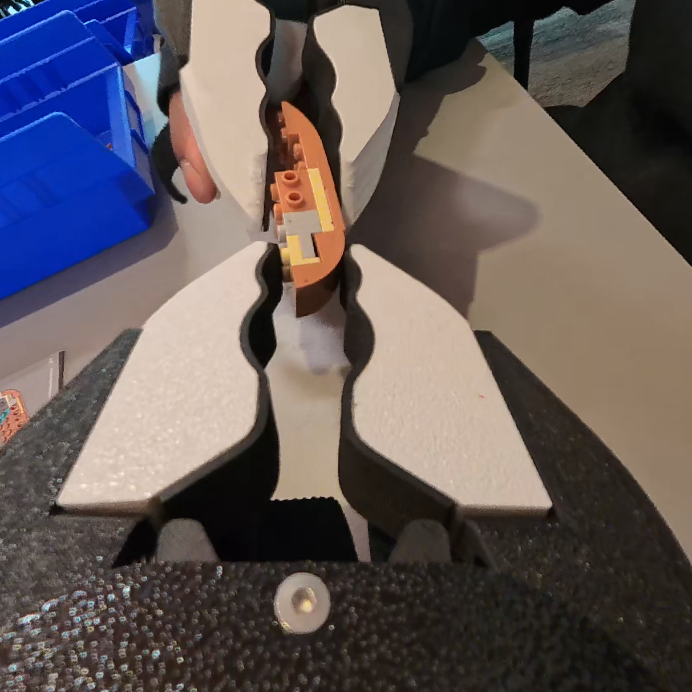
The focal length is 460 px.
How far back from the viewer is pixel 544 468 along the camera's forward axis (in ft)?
0.238

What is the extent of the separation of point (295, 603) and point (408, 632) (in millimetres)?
12

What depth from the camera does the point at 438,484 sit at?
69 mm

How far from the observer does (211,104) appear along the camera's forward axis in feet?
0.417

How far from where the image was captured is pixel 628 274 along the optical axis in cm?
21.7

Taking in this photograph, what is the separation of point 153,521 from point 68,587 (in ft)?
0.037

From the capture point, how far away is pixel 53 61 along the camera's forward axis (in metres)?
0.362

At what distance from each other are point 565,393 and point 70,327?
0.931 ft

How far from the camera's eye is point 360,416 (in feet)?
0.254

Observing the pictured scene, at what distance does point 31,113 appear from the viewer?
14.97 inches

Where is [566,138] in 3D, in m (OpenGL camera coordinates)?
(0.129, 0.125, -0.270)

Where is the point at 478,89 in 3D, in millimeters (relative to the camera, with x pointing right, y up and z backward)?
(94, 185, -315)

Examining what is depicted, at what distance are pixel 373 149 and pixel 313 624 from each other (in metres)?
0.130

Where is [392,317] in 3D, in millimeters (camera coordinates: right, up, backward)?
(9, 7, -98)

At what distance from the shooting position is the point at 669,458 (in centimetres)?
17.9

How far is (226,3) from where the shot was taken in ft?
0.458
